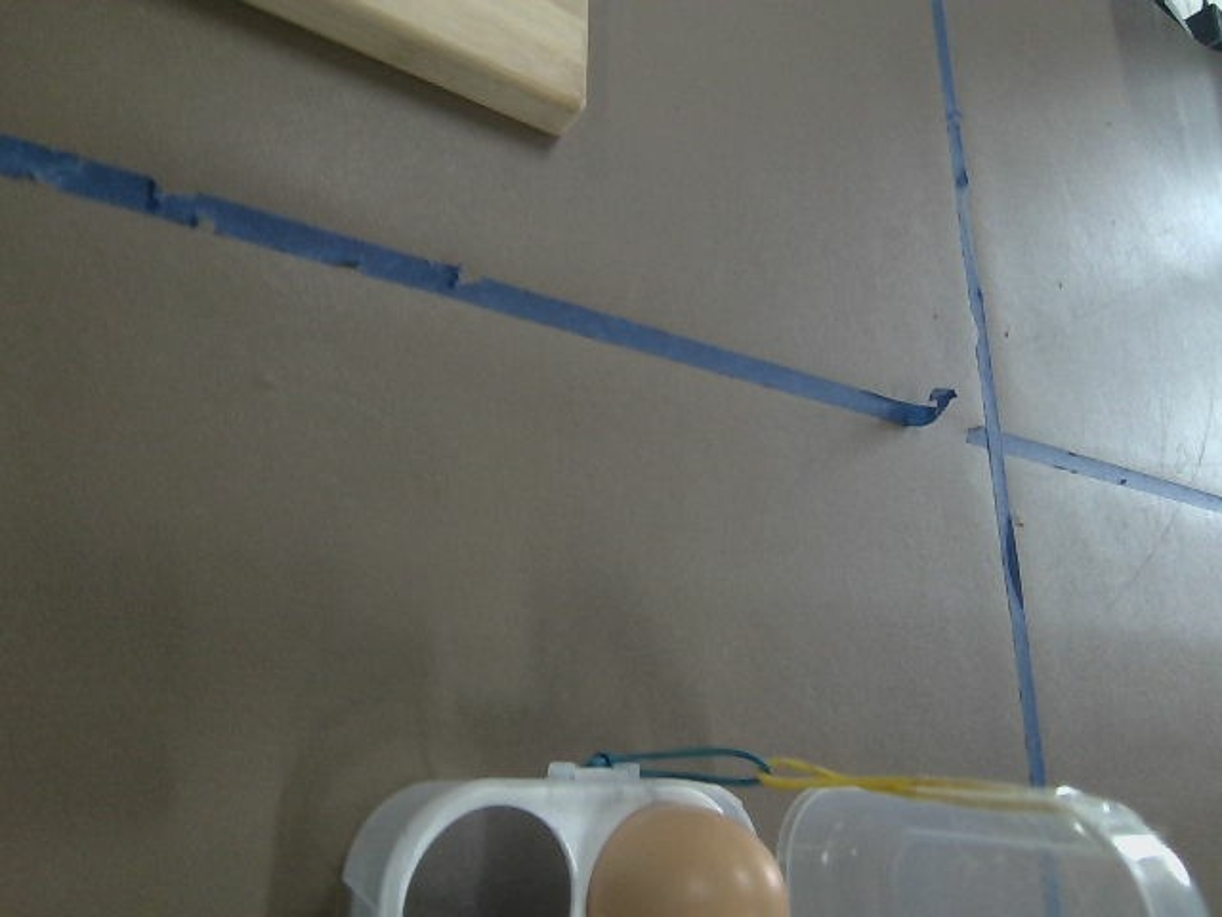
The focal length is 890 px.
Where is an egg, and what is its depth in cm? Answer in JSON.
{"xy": [676, 860], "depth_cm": 20.7}
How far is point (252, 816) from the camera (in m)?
0.201
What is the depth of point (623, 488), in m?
0.282
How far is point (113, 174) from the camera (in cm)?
21.6
